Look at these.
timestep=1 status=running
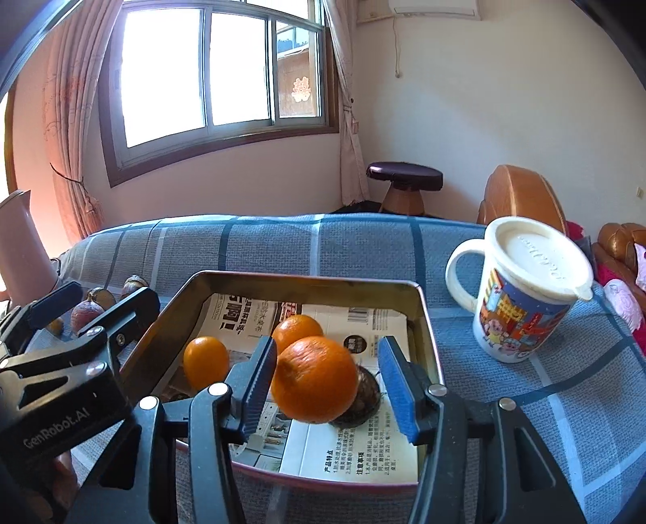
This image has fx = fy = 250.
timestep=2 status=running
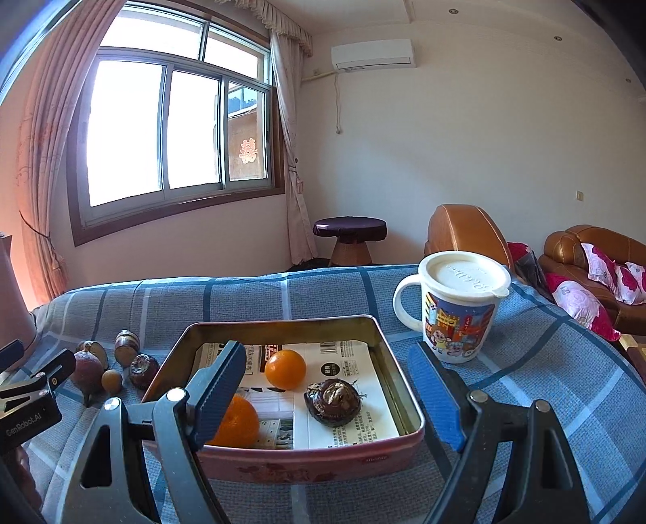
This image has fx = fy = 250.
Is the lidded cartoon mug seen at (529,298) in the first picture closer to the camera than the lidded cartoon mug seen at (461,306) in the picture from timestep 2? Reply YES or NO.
YES
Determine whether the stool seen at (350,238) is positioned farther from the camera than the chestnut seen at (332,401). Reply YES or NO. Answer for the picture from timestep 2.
YES
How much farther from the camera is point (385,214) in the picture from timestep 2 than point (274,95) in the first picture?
3.1 feet
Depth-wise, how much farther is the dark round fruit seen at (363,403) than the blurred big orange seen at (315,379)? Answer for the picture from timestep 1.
0.1 feet
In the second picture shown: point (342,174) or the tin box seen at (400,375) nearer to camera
The tin box seen at (400,375)
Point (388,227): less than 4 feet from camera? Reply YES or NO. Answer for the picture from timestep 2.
NO
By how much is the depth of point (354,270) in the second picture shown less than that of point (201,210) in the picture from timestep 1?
2.9 feet
